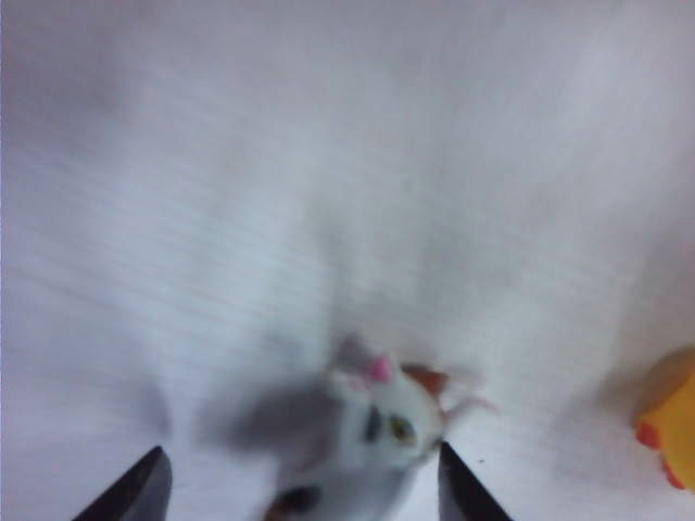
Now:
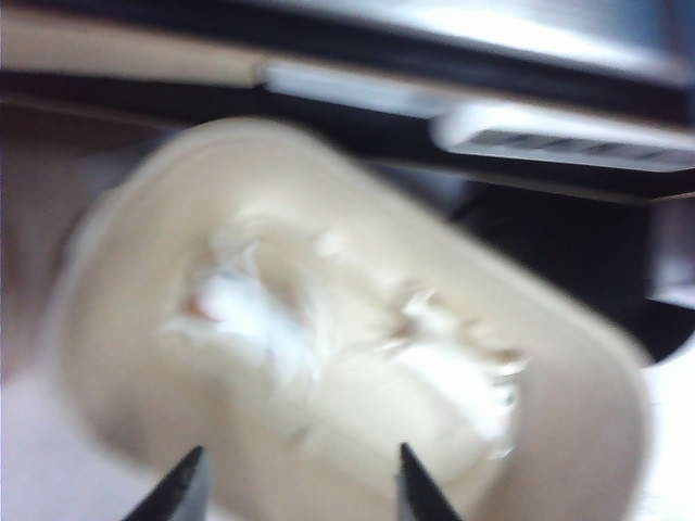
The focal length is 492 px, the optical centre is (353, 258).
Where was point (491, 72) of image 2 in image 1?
out of view
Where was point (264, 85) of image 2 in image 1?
out of view
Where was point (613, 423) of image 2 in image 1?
out of view
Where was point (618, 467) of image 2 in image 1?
out of view
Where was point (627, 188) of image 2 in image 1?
out of view
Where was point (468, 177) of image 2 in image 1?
out of view
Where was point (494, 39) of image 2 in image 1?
out of view
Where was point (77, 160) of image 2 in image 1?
out of view
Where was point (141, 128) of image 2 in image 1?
out of view
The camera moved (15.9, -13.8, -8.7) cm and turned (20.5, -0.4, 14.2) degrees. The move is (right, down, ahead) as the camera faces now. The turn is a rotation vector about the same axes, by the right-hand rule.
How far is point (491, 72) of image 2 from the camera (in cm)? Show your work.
Match in image 1: out of view, so can't triangulate
Depth by eye ≈ 9.7 cm
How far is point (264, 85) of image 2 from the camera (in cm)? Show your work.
Match in image 1: out of view, so can't triangulate
Depth by eye ≈ 15.5 cm
